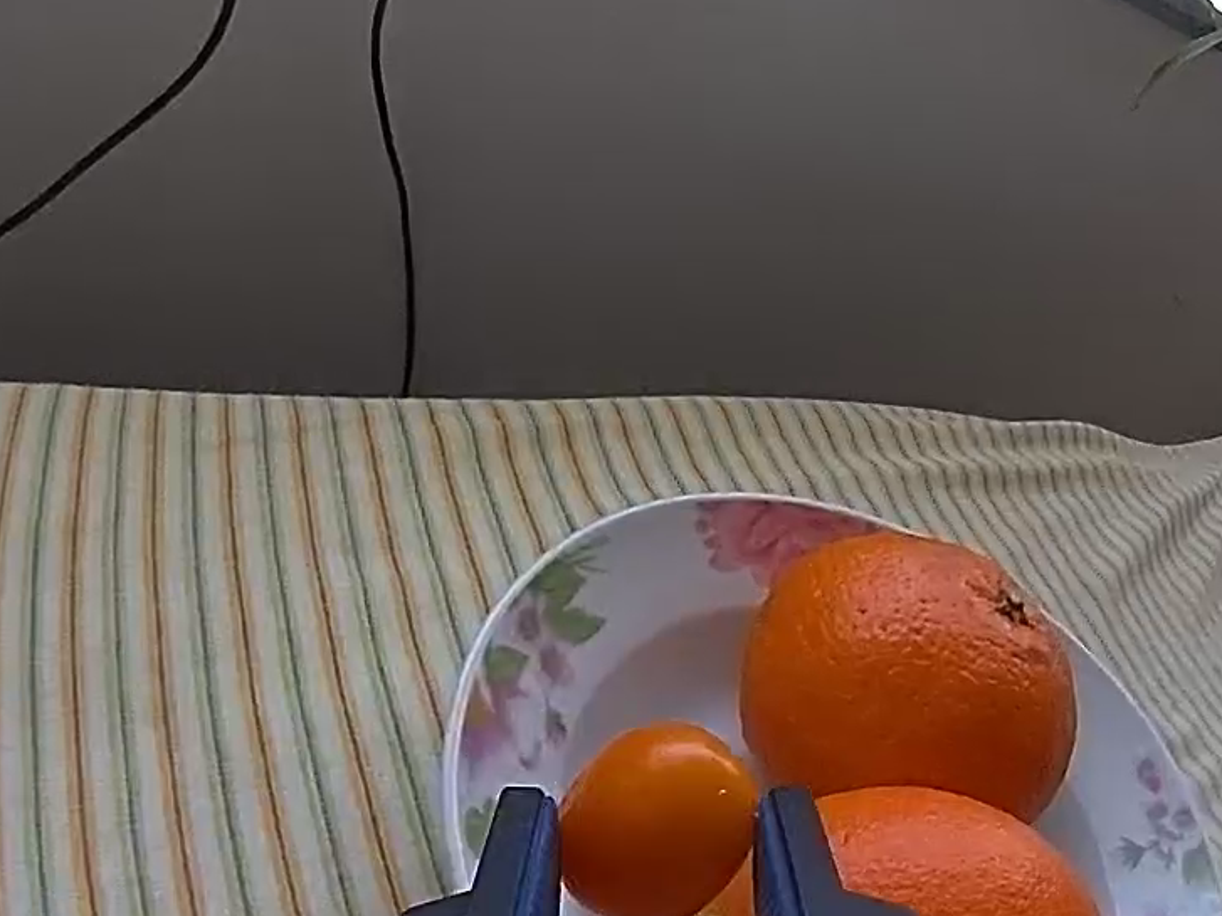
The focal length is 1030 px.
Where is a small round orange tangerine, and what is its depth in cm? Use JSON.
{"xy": [658, 826], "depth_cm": 11.4}
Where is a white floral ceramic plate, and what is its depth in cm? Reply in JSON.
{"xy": [511, 649], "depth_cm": 19.1}
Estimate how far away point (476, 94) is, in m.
0.36
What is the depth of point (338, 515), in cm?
24.0
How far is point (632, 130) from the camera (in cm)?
40.1
